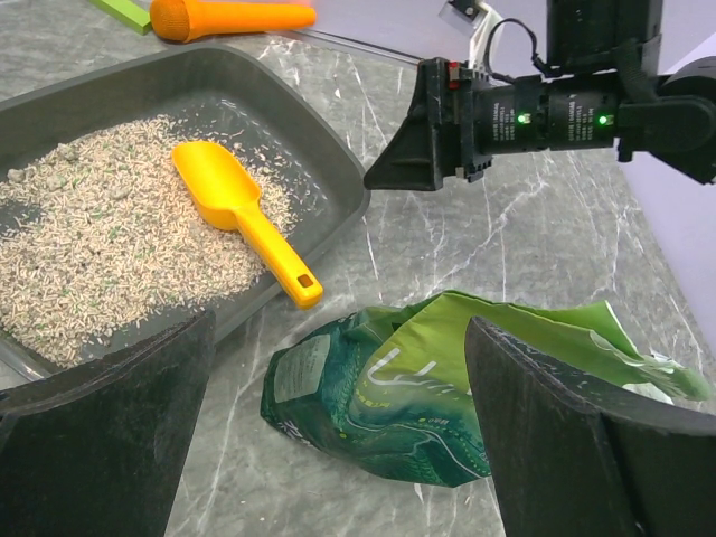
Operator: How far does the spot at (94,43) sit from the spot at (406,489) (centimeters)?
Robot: 56.9 cm
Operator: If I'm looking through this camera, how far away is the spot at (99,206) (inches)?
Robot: 15.5 in
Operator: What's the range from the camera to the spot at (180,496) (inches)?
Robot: 13.1 in
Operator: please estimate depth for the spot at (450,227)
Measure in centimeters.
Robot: 58.0 cm
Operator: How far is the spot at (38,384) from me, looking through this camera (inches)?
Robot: 3.4 in
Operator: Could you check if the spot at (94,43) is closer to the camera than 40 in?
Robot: yes
